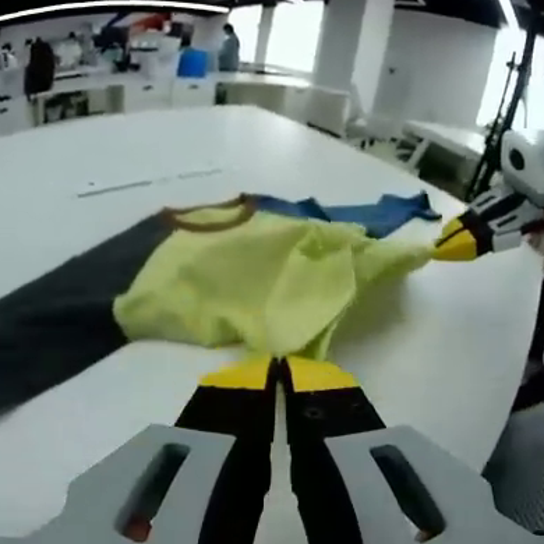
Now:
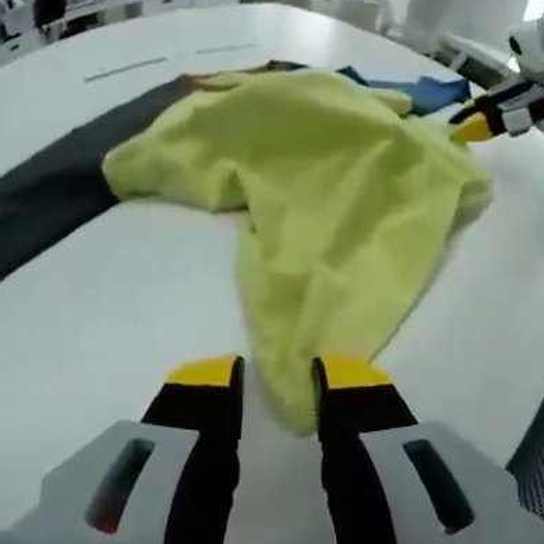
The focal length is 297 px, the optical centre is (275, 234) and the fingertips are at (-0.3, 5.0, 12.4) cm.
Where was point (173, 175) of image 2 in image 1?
[172, 317]
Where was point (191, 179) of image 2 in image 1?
[187, 321]
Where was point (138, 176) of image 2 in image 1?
[144, 319]
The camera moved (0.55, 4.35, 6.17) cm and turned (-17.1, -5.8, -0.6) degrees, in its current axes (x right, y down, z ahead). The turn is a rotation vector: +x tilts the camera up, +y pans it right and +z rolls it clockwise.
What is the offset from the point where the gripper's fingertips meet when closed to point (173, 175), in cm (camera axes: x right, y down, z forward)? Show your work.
In image 1: (172, 317)
Lens distortion: too large to triangulate
Estimated depth ≈ 18.2 cm
Right of the camera ≈ -6.6 cm
Down from the camera ≈ -3.8 cm
Offset = (right, down, depth) - fingertips = (-6.6, -3.8, 18.2) - (-0.3, 5.0, 12.4) = (-6.3, -8.8, 5.8) cm
Would closing now pinch that exact spot? no
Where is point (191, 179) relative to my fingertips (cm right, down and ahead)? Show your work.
In image 1: (187, 321)
Lens distortion: too large to triangulate
Estimated depth ≈ 18.1 cm
Right of the camera ≈ -5.3 cm
Down from the camera ≈ -3.5 cm
Offset = (right, down, depth) - fingertips = (-5.3, -3.5, 18.1) - (-0.3, 5.0, 12.4) = (-5.0, -8.5, 5.7) cm
Would closing now pinch that exact spot? no
